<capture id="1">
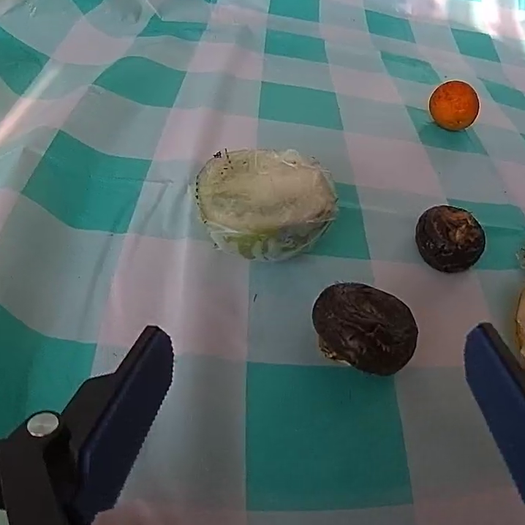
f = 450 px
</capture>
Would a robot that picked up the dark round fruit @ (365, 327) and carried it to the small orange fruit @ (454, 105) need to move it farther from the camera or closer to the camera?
Farther
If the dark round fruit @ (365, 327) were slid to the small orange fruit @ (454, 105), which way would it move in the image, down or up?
Up
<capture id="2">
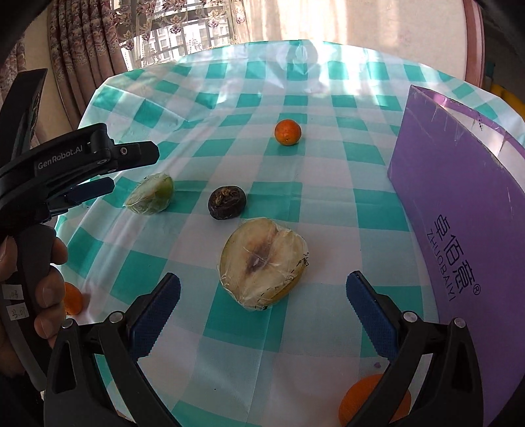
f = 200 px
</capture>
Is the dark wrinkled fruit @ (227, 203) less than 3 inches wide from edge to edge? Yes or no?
Yes
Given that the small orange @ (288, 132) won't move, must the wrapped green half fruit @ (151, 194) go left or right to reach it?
Right
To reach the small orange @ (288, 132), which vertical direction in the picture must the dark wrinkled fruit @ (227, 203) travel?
Up
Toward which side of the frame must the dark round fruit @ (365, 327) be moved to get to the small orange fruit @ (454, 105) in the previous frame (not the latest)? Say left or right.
Right
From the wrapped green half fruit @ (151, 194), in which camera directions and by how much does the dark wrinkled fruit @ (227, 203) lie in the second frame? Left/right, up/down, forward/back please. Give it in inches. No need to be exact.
Right: 3 inches, down: 0 inches and forward: 0 inches
